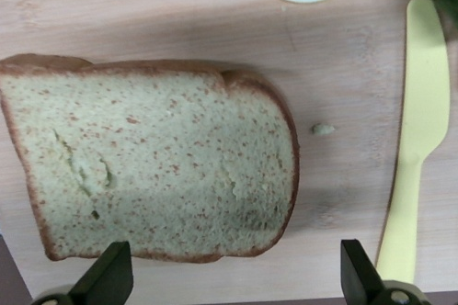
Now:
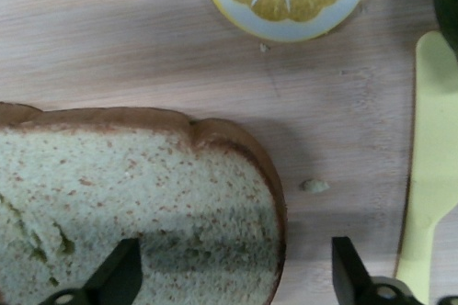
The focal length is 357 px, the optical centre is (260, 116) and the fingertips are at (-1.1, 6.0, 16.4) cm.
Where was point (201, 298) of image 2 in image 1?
[225, 227]
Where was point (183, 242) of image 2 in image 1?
[212, 174]
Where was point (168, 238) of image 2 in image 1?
[199, 170]
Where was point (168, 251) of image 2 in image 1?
[199, 182]
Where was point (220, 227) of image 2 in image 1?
[244, 159]
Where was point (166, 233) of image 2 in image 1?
[197, 166]
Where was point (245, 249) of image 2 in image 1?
[265, 179]
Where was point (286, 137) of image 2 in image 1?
[300, 86]
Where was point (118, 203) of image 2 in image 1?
[158, 139]
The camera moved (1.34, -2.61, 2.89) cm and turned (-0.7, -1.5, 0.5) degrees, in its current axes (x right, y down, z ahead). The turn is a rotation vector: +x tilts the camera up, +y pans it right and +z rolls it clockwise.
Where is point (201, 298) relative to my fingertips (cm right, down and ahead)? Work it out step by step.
Same point in image 1: (225, 227)
Lens distortion: small
Without the rotation = (225, 227) rotated by (0.7, 1.5, -0.5) degrees = (235, 222)
Disparity in y = 222 - 298 = -76 px
Pixels from centre = 222 - 116 = 106 px
Depth = (focal length × move down - pixels from centre × move ahead) / disparity = (357 × (-2.61) - 106 × 2.89) / (-76) = (-931.77 - 306.34) / (-76) = -1238.11 / (-76) = 16.3 cm
Right of the camera = (x - centre x) × depth / focal length = (201 - 260) × 16.3 / 357 = -2.7 cm
Down from the camera = (y - centre y) × depth / focal length = (298 - 116) × 16.3 / 357 = 8.3 cm
Offset = (right, down, depth) - fingertips = (-2.7, 8.3, 16.3) - (-1.1, 6.0, 16.4) = (-1.6, 2.3, -0.1) cm
If I closed now, would that point be between the fingertips? no
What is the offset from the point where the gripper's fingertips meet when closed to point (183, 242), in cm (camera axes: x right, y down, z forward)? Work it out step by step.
Same point in image 1: (212, 174)
Lens distortion: small
Without the rotation = (212, 174) rotated by (0.7, 1.5, -0.5) degrees = (222, 170)
Disparity in y = 170 - 242 = -72 px
Pixels from centre = 170 - 116 = 54 px
Depth = (focal length × move down - pixels from centre × move ahead) / disparity = (357 × (-2.61) - 54 × 2.89) / (-72) = (-931.77 - 156.06) / (-72) = -1087.83 / (-72) = 15.1 cm
Right of the camera = (x - centre x) × depth / focal length = (183 - 260) × 15.1 / 357 = -3.3 cm
Down from the camera = (y - centre y) × depth / focal length = (242 - 116) × 15.1 / 357 = 5.3 cm
Offset = (right, down, depth) - fingertips = (-3.3, 5.3, 15.1) - (-1.1, 6.0, 16.4) = (-2.2, -0.7, -1.3) cm
If I closed now, would that point be between the fingertips? maybe
